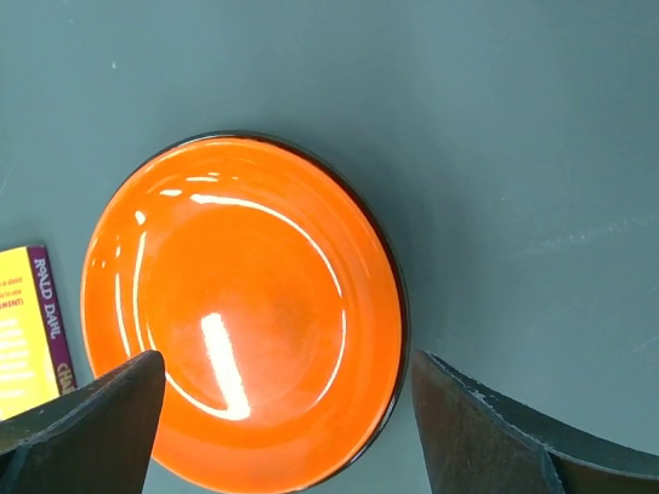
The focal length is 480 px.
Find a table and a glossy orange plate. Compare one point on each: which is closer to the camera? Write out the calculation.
Table: pixel (518, 121), depth ≈ 17.3 cm
Glossy orange plate: pixel (244, 310), depth ≈ 21.2 cm
Compare the depths: 17.3 < 21.2
Closer to the camera: table
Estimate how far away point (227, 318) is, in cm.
21.5
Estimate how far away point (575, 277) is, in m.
0.172
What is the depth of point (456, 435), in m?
0.107
